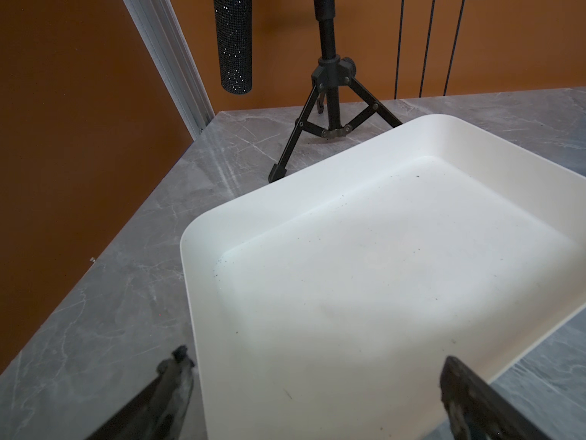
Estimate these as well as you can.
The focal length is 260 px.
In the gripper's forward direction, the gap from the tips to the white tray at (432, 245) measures 11.6 cm.
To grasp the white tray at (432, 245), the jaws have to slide right.
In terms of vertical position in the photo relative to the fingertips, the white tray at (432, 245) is further up.
